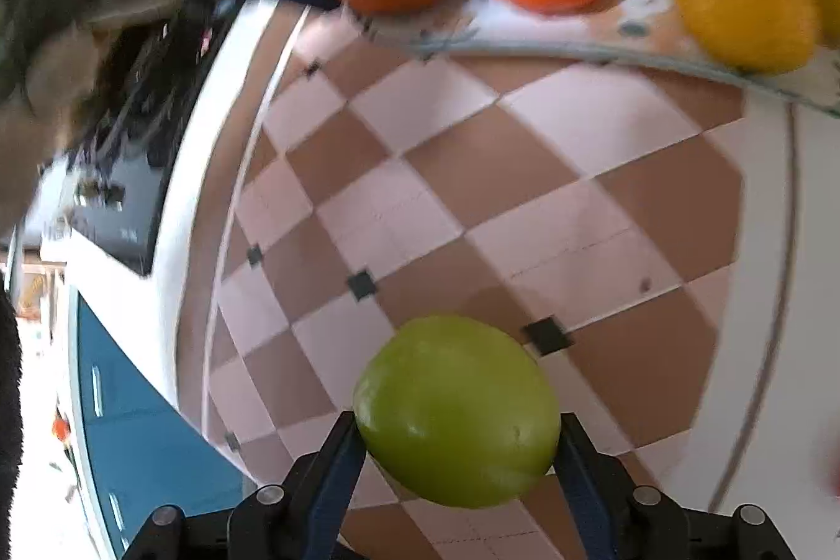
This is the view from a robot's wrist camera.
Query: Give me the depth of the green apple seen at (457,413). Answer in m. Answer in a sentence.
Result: Seen from the camera, the green apple seen at (457,413) lies at a depth of 0.094 meters.
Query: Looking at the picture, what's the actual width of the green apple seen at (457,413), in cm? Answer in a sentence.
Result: The span of the green apple seen at (457,413) from edge to edge is 5.8 centimeters.
